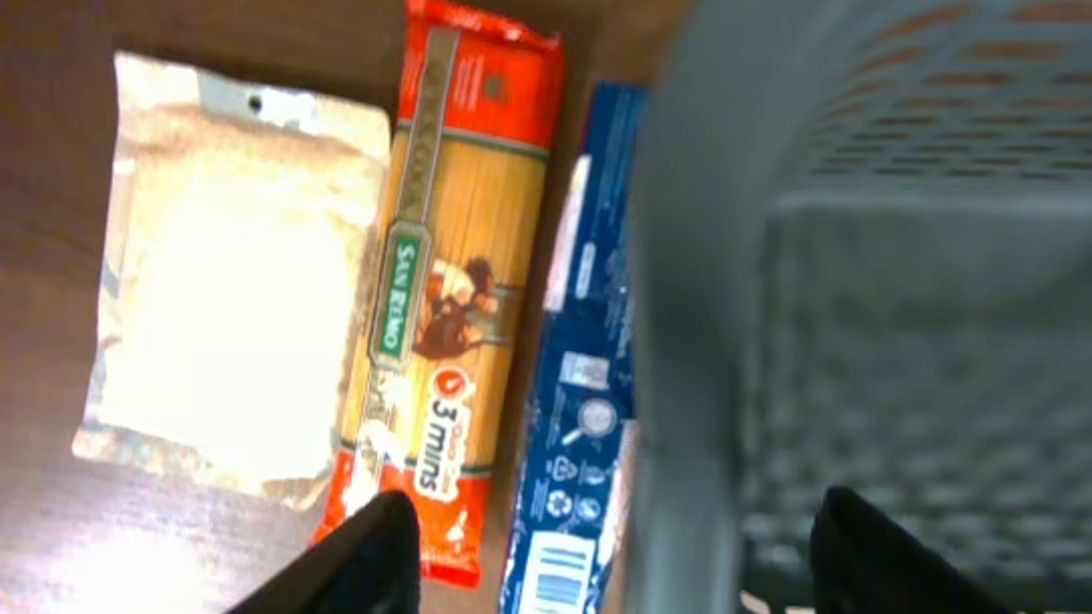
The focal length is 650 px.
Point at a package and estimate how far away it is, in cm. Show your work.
Pixel: (482, 75)
Edges: (380, 277), (521, 301)
Size in pixels = √((521 - 380)² + (301 - 277)²) = 143 px
Actual size ≈ 7.7 cm
Depth = focal length × actual size / size in pixels = 650 × 7.7 / 143 = 35.0 cm
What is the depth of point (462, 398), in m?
0.359
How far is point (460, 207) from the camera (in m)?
0.349
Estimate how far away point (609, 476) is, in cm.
31.5
